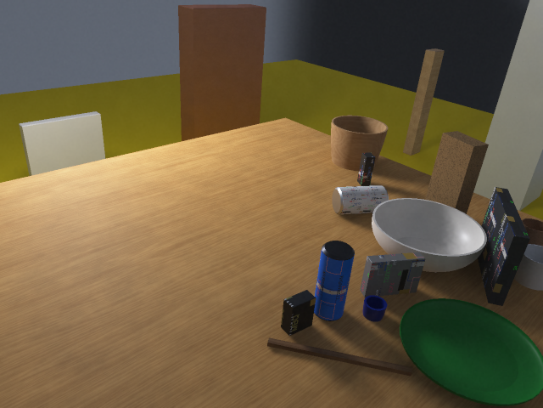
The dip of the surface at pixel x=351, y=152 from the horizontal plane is 82°.
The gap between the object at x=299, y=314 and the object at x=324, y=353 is 0.8 in.
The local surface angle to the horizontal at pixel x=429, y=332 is 0°.
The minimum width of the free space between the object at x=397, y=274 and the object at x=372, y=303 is 1.0 in.
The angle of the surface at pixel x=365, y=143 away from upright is 6°.
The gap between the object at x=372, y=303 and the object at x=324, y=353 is 3.6 in.
